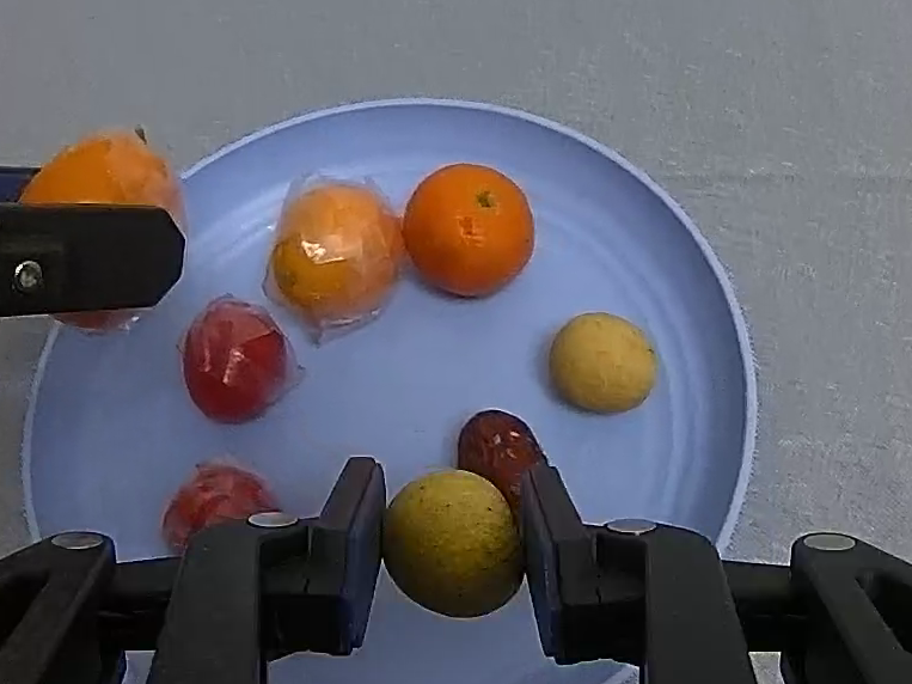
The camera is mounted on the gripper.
(1) To pick up the orange at <465, 221>, how wide is it across? Tell me briefly.
Solution: I'd say 3.7 cm.
(2) Which of the yellow fruit at <452, 545> and the light blue plate is at the greater distance from the camera? Tell me briefly.
Solution: The light blue plate is more distant.
(3) Estimate how far from the lens the orange at <465, 221> is. Tell me briefly.
Solution: 24.7 cm.
